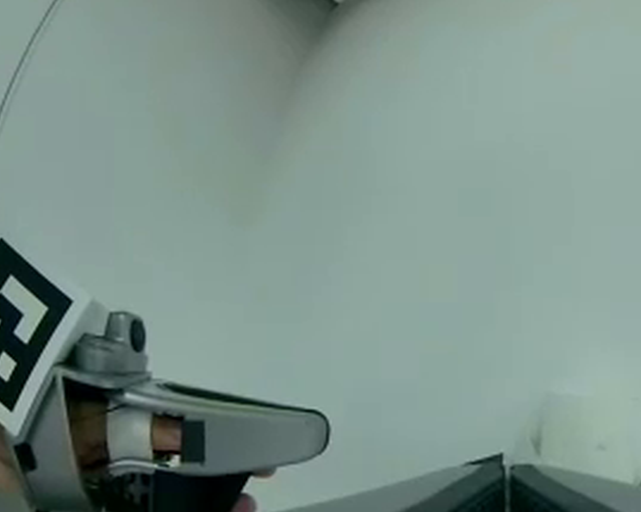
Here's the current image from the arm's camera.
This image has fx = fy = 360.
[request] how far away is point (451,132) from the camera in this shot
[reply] 24.3 in
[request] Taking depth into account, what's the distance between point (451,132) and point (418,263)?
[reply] 10.0 in
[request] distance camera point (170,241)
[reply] 46.2 in
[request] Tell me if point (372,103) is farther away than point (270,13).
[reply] no
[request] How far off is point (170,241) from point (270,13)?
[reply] 37.8 in
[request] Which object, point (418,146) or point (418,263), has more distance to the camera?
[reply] point (418,146)
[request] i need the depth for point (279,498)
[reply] 27.8 in
